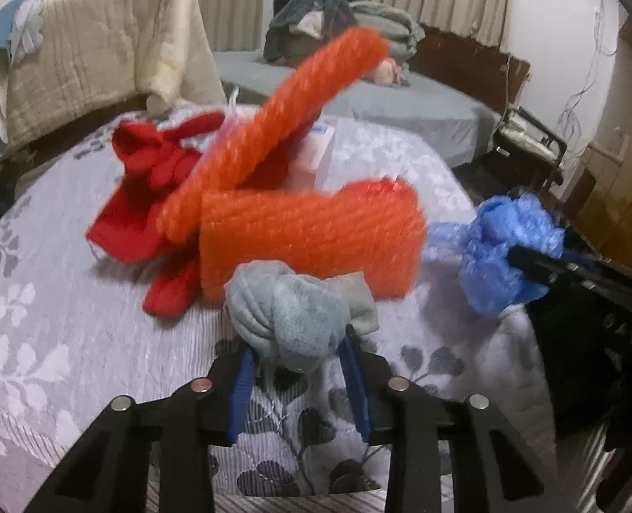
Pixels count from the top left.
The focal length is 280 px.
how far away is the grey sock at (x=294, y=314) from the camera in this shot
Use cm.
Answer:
I'd say 9.7 centimeters.
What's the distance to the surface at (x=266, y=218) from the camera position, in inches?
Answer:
That's 4.5 inches.
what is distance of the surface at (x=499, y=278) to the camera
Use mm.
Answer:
I'd say 131 millimeters.
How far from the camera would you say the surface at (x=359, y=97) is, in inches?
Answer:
Depth: 28.9 inches.
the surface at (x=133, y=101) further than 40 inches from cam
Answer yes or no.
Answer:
No
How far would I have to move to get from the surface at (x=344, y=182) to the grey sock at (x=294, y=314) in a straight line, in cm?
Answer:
20.5 centimeters or so.
